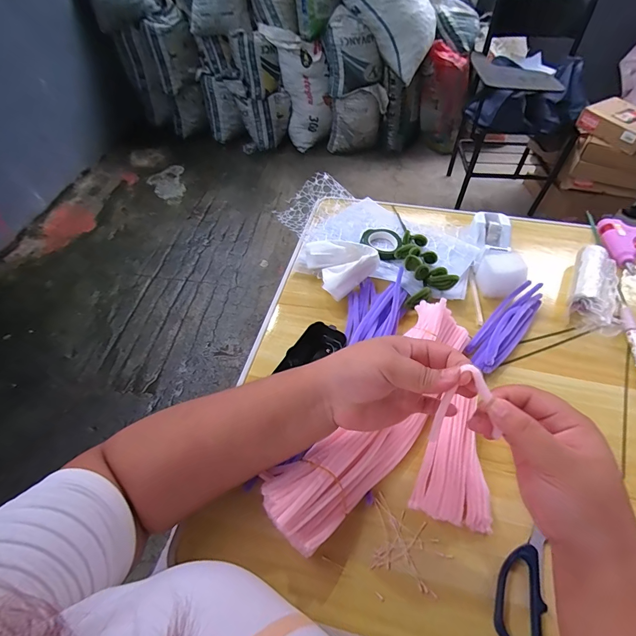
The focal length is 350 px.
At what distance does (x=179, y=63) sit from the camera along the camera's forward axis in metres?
1.92

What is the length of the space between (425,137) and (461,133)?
397 mm

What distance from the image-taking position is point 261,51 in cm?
181.2

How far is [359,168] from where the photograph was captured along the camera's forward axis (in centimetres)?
205.5

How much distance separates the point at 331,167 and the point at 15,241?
5.581ft

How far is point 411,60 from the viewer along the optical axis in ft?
5.80

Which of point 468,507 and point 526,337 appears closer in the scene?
point 468,507

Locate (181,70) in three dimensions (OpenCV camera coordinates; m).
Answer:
(-0.753, -1.364, 1.919)

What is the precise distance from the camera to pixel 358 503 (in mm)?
323

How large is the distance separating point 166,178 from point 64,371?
1.24 m

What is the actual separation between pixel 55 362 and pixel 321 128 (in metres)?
1.86

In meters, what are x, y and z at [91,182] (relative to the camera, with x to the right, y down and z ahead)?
(-1.239, -0.744, 1.904)

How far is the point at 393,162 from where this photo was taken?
212.9 cm

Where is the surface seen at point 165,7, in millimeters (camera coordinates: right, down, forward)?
(-775, -1580, 1766)

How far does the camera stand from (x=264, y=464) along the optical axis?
0.30 metres

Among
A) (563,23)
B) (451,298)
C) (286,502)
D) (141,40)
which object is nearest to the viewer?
(286,502)

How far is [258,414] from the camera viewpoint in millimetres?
281

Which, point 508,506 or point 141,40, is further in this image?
point 141,40

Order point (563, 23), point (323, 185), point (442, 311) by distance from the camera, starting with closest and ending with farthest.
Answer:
1. point (442, 311)
2. point (323, 185)
3. point (563, 23)

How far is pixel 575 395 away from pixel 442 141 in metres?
2.06

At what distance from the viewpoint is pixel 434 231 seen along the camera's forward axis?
0.56 m

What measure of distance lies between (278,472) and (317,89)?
2160 mm

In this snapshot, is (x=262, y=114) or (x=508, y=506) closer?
(x=508, y=506)
